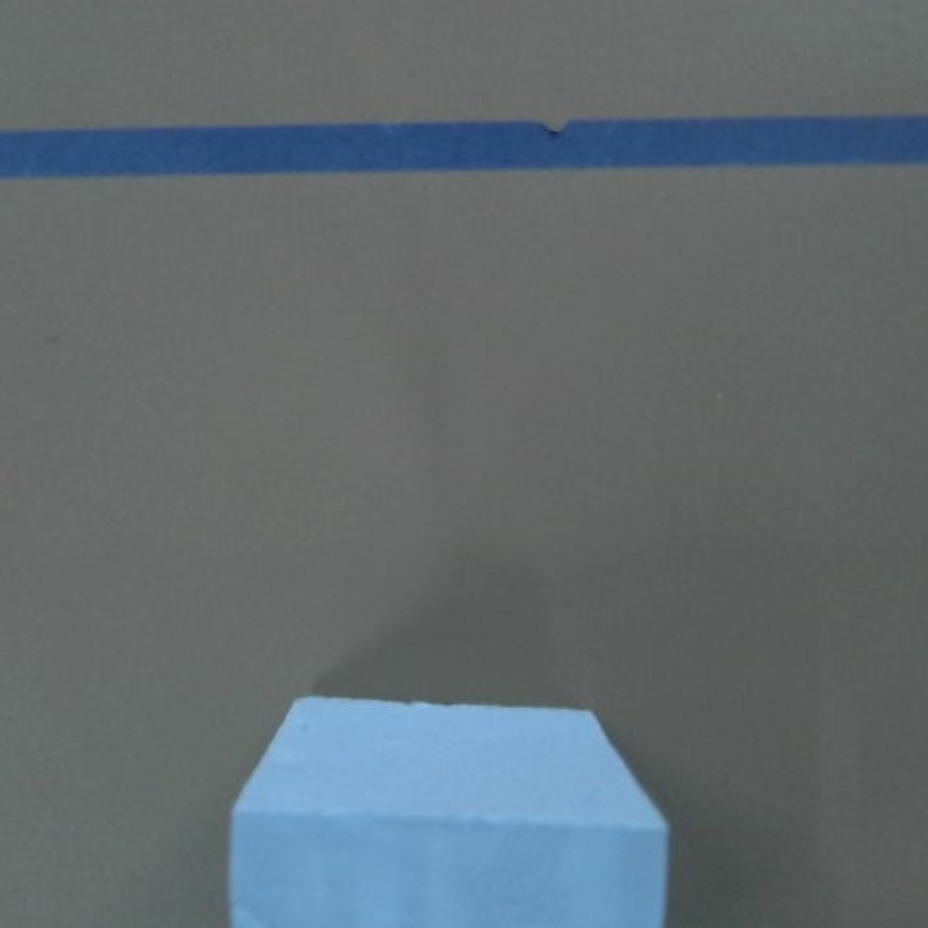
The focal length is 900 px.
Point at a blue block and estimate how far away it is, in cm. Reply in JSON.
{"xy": [383, 812], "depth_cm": 12.5}
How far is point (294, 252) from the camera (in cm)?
18.9
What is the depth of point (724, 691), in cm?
18.6
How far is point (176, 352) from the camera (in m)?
0.189
